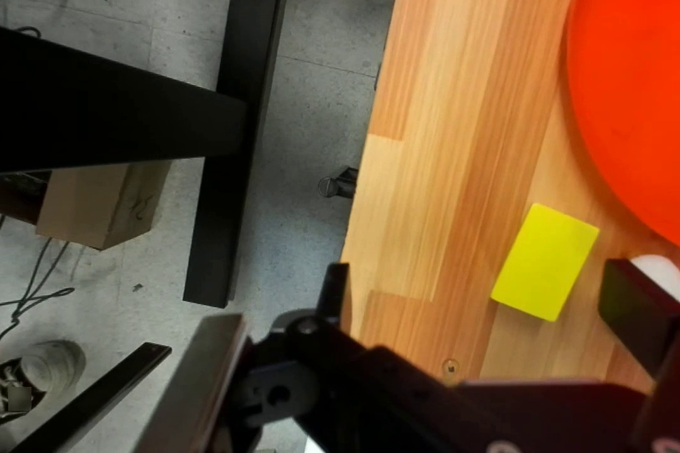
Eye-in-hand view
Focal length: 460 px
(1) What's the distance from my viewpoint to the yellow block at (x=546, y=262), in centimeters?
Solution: 17.5 cm
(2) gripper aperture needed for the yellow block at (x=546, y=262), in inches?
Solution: 1.1 in
